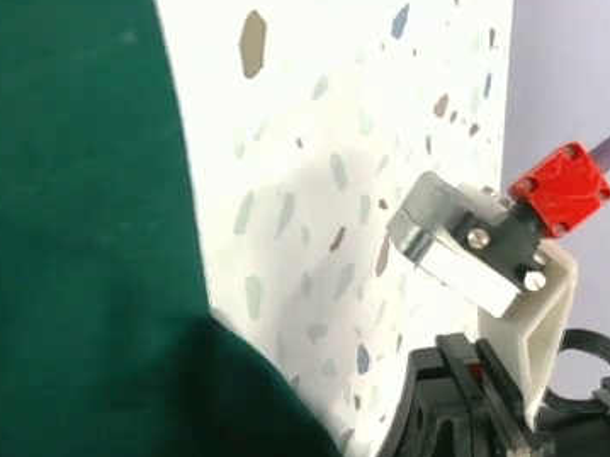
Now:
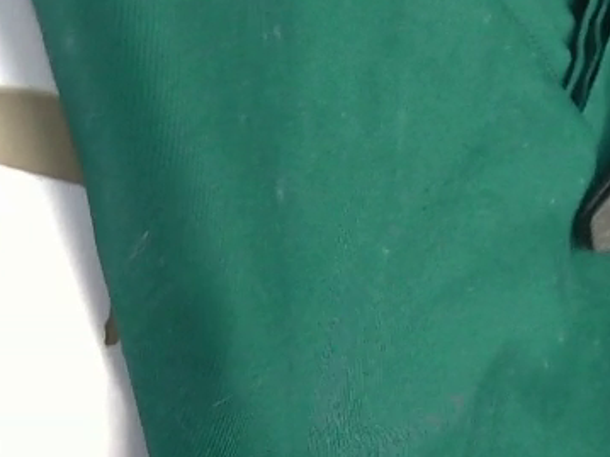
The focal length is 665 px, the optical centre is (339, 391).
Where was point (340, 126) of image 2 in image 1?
out of view
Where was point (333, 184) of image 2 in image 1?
out of view
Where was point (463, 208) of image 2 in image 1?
out of view
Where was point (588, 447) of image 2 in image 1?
out of view
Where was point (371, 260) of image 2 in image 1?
out of view
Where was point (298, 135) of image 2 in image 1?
out of view
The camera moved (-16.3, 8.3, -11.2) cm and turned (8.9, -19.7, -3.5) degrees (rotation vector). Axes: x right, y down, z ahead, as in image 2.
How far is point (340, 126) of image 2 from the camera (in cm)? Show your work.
In image 1: out of view, so can't triangulate
Depth by eye ≈ 14.3 cm
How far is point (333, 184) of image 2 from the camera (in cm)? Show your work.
In image 1: out of view, so can't triangulate
Depth by eye ≈ 14.5 cm
